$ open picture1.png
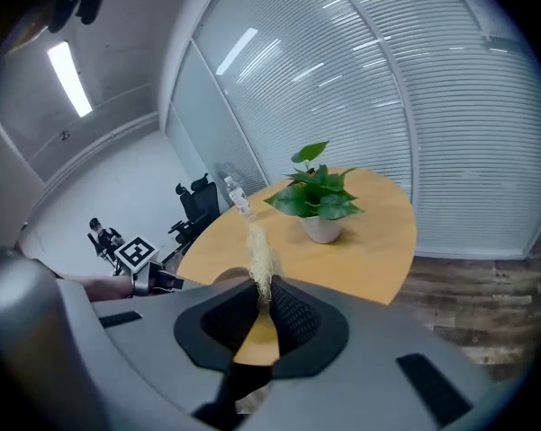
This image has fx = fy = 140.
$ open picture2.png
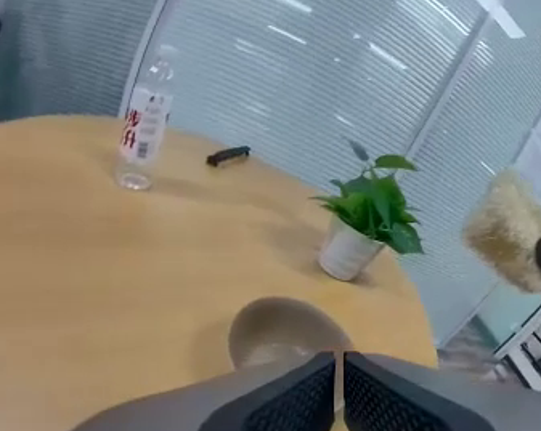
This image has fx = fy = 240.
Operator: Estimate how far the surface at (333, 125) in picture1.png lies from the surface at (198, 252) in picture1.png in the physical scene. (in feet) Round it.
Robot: approximately 3 feet
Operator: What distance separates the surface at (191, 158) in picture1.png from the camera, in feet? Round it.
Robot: approximately 7 feet
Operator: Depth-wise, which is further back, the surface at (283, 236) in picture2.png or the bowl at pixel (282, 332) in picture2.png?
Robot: the surface at (283, 236) in picture2.png
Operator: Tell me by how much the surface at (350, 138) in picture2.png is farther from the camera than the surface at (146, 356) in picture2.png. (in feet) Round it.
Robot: approximately 2 feet
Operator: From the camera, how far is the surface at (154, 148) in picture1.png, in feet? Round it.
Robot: approximately 7 feet
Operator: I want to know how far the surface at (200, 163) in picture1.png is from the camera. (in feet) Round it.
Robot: approximately 6 feet
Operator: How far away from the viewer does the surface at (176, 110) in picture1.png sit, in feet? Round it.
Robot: approximately 5 feet
